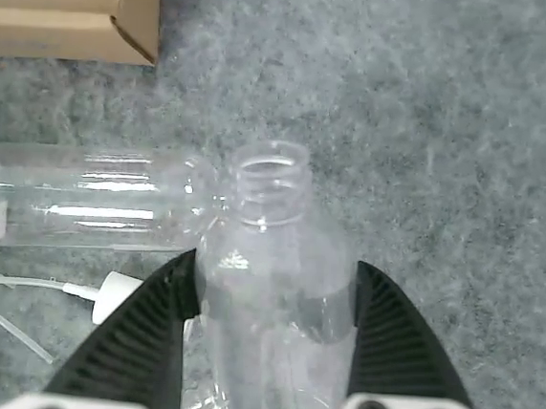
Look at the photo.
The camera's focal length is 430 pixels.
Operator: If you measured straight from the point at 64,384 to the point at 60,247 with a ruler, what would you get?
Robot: 13.6 centimeters.
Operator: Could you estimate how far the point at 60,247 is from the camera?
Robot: 20.1 centimeters.
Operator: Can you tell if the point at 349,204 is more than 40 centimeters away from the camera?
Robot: No.
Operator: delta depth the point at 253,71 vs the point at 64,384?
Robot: 11.8 centimeters.
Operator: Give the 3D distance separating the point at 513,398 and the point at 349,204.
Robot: 12.2 centimeters.
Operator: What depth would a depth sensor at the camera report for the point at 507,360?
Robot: 20.8 centimeters.
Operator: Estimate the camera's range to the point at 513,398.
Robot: 20.9 centimeters.
